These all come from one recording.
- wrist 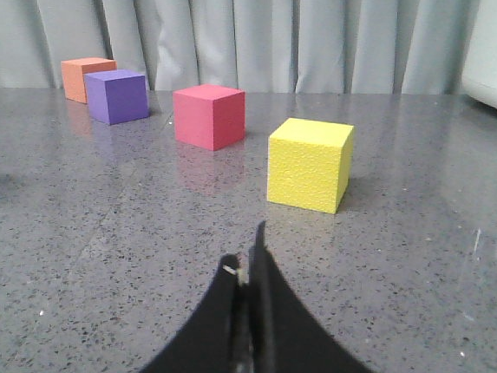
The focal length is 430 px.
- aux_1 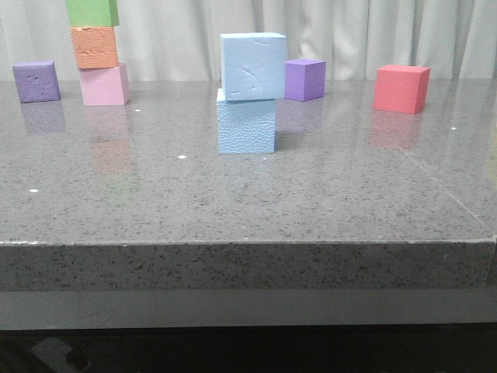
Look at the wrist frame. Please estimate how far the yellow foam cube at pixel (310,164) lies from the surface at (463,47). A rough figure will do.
55 cm
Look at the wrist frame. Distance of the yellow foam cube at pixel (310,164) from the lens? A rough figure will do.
34 cm
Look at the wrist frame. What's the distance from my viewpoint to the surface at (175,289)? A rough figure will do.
26 cm
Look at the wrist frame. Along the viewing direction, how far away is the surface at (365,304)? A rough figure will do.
26 cm
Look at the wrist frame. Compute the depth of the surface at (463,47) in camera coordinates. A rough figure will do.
73 cm
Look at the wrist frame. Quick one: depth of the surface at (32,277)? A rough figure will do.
27 cm
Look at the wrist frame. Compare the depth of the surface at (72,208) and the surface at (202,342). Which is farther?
the surface at (72,208)
